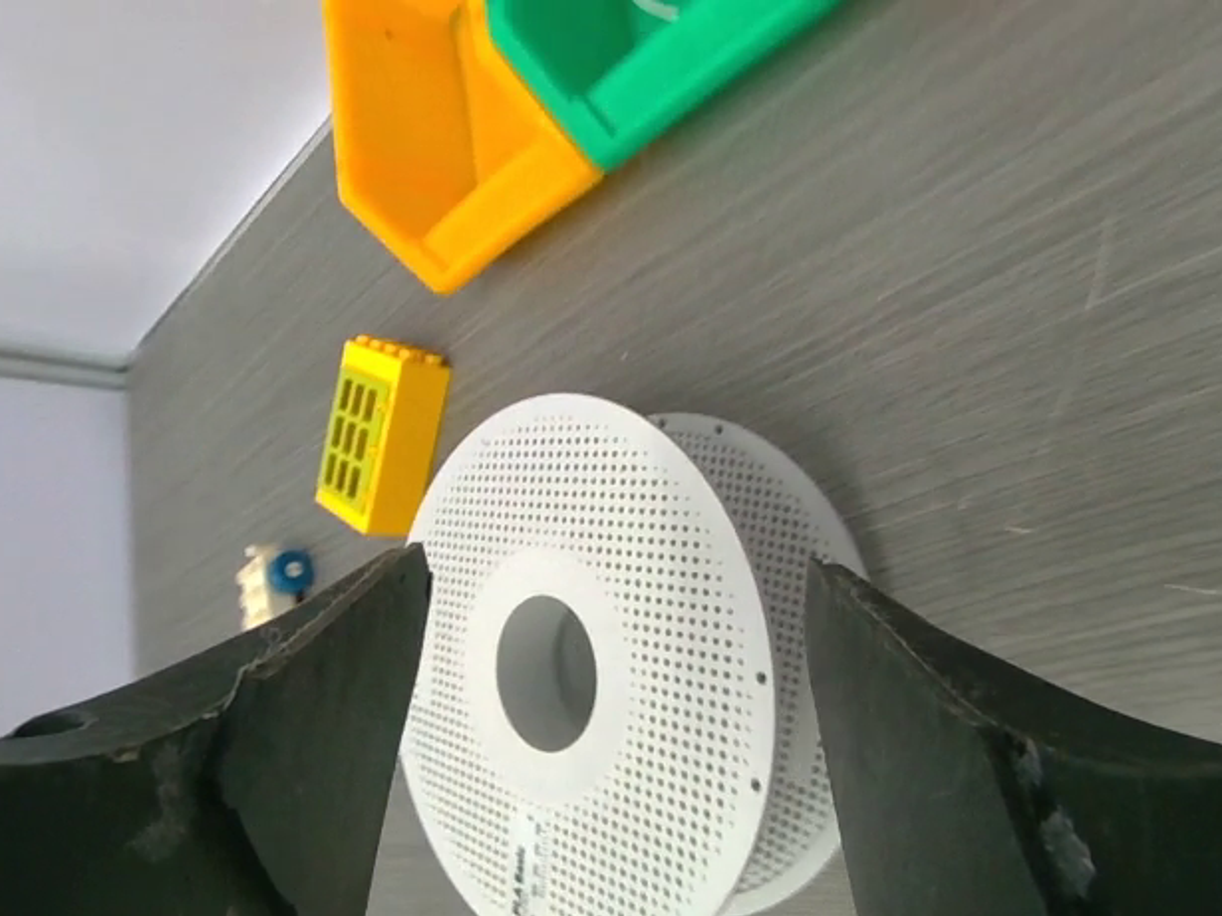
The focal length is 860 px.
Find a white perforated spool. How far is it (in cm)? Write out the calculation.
Location: (783, 517)
Edge pixels: (749, 433), (813, 877)
Size in pixels = sqrt((813 - 749)^2 + (877 - 433)^2) = 449 px
Real size: about 16.0 cm
Depth = focal length * real size / size in pixels = 860 * 16.0 / 449 = 30.6 cm
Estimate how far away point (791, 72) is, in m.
0.33
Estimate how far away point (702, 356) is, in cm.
34.9
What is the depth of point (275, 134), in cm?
62.3
